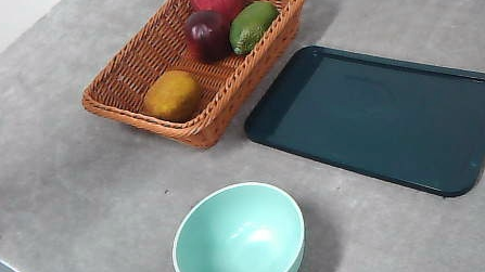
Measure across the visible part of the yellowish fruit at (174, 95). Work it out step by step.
True span ≈ 6.2 cm
Edge pixels: (148, 89), (200, 102)
Apparent span = √((200 − 148)² + (102 − 89)²) = 54 px
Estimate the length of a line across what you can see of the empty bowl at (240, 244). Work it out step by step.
True span ≈ 11.9 cm
Edge pixels: (177, 230), (303, 256)
Apparent span = √((303 − 177)² + (256 − 230)²) = 129 px
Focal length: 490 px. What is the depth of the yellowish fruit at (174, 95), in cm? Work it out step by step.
Depth = focal length × true span / apparent span = 490 × 6.2 / 54 = 56.3 cm
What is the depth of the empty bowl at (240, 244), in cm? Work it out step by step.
Depth = focal length × true span / apparent span = 490 × 11.9 / 129 = 45.2 cm
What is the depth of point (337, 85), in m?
0.583
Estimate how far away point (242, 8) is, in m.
0.674
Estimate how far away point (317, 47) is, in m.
0.629
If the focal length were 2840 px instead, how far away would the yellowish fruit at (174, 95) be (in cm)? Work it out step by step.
Depth = focal length × true span / apparent span = 2840 × 6.2 / 54 = 326.1 cm
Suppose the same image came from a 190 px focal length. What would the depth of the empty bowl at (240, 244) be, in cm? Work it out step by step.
Depth = focal length × true span / apparent span = 190 × 11.9 / 129 = 17.5 cm
